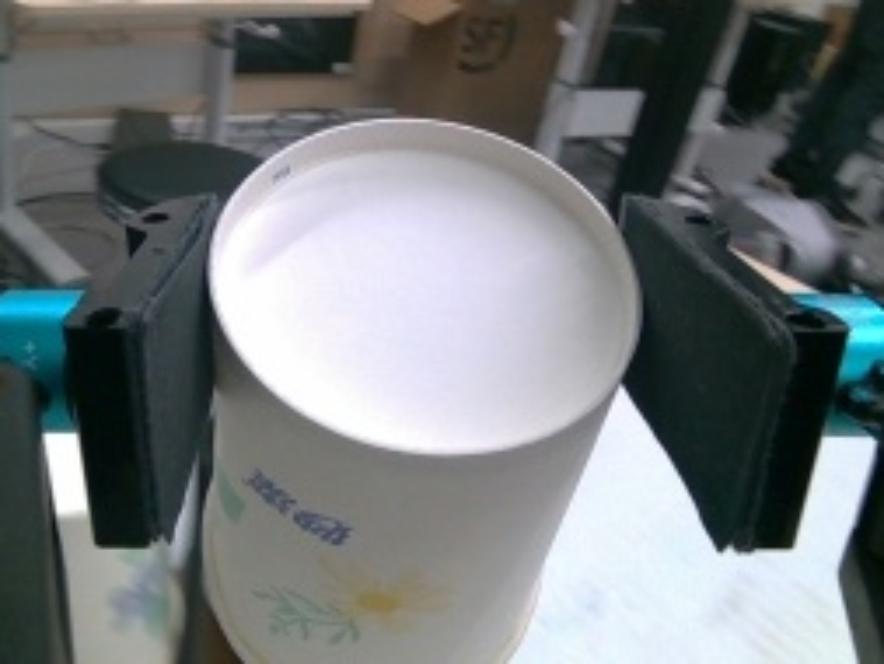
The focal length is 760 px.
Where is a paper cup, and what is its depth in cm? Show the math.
Pixel: (424, 284)
Edges: (218, 388), (609, 398)
Span in the image = √((609 - 218)² + (398 - 388)²) = 391 px
Real span ≈ 4.6 cm
Distance = focal length · real span / span in the image = 760 · 4.6 / 391 = 8.9 cm
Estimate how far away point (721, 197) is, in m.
2.145
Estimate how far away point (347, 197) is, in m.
0.109
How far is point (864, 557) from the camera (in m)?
0.072
